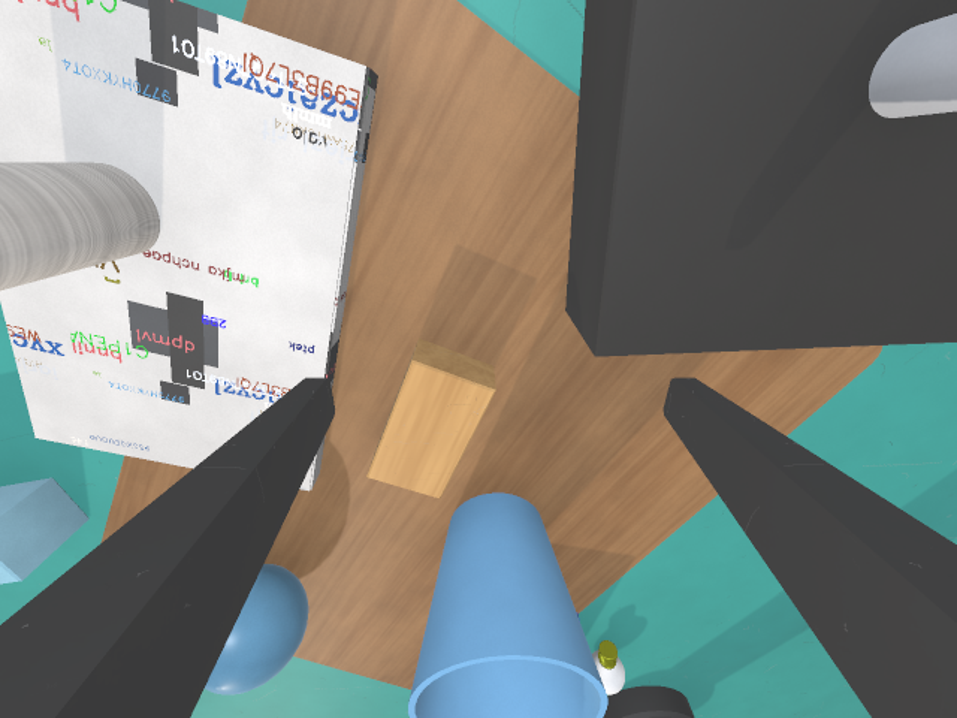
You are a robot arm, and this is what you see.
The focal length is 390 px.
the box @ column 755, row 181 from fingertips, gripper axes (cm; count left and down and forward as positive)	[-7.7, -5.9, 2.4]
the block @ column 432, row 419 forward offset from fingertips along the approach axis (cm)	5.1
horizontal and vertical gripper correction for the ball @ column 262, row 633 (cm; use signs: + is left and down)	[12.8, 17.2]
finger-to-cup @ column 503, row 618 gap (cm)	10.8
the cylinder @ column 69, row 219 alignment move from the gripper's centerline (cm; count left and down as positive)	[13.1, -4.9]
jaw tips to the bulb @ column 609, row 667 forward along the gripper's axis (cm)	5.8
